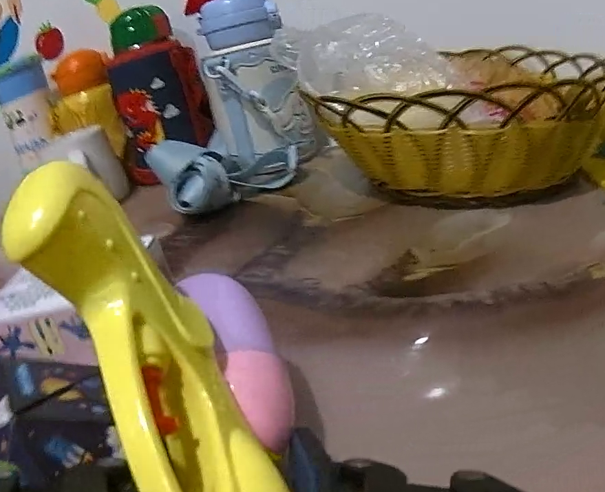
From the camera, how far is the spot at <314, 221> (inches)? About 14.3 in.
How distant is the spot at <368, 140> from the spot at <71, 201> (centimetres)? About 25.4 cm.
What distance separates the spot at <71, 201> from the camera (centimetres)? About 10.0 cm.
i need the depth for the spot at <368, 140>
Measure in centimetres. About 33.0 cm.
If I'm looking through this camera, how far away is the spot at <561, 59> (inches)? About 16.5 in.
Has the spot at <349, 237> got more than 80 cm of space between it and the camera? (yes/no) No.
